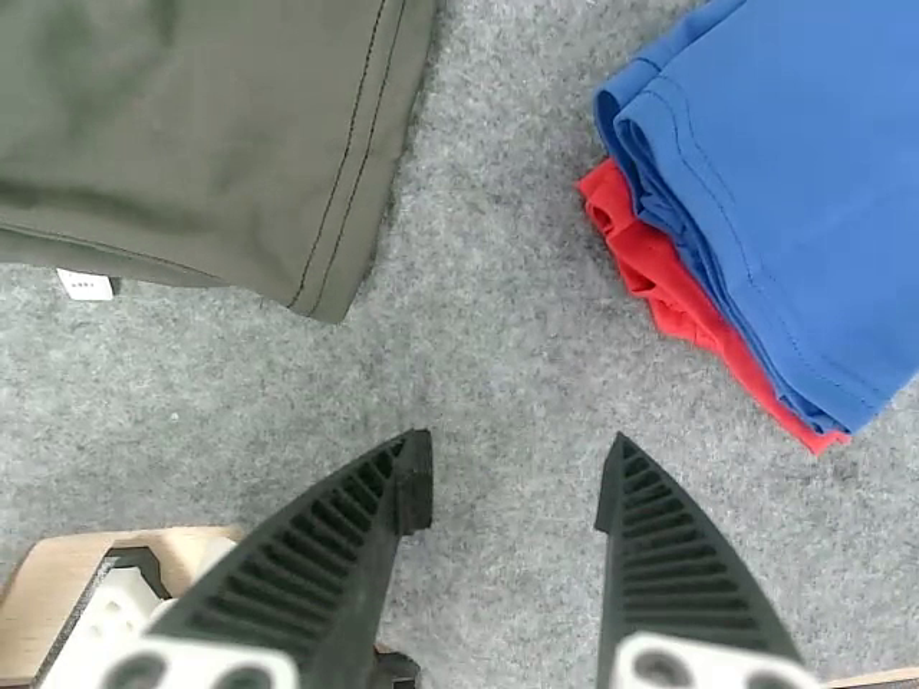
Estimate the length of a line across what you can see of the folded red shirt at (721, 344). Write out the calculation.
Real size ≈ 13.9 cm
Edges: (580, 179), (813, 453)
Apparent size = √((813 − 580)² + (453 − 179)²) = 360 px
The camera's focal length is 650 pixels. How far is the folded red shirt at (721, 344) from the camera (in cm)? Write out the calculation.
Depth = focal length × real size ÷ apparent size = 650 × 13.9 ÷ 360 = 25.1 cm
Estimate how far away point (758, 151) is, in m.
0.21
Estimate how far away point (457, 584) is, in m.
0.25
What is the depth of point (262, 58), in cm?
21.9
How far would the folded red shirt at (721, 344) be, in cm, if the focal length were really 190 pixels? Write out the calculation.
Depth = focal length × real size ÷ apparent size = 190 × 13.9 ÷ 360 = 7.3 cm
